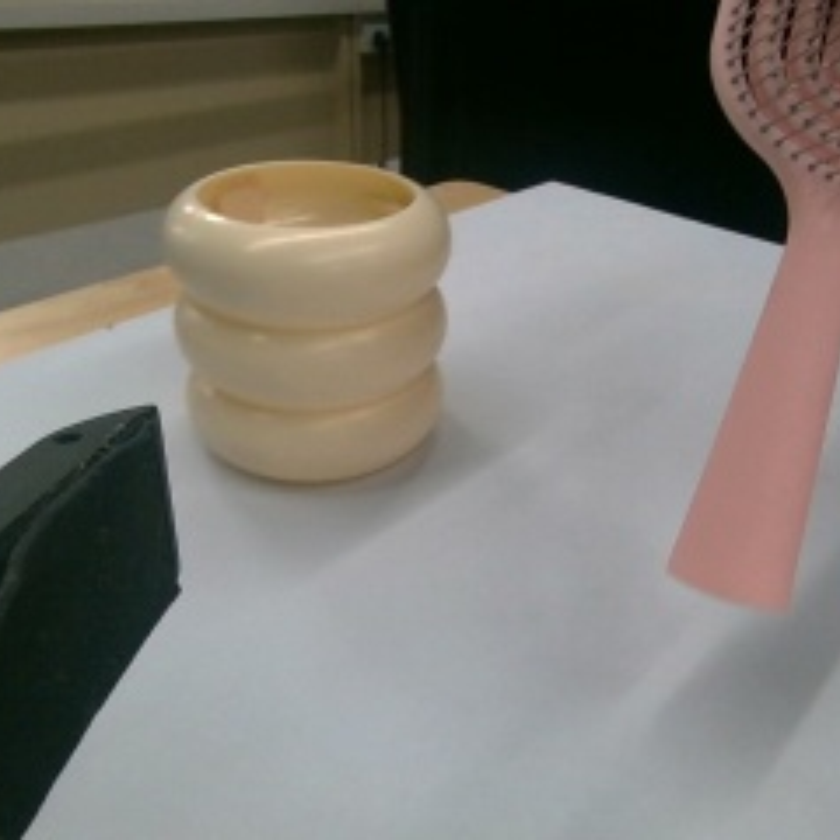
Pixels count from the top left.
The width of the cup is 0.097 m.
A string stretched from the cup at pixel (306, 316) to the handle at pixel (775, 421) would measure 0.147 m.
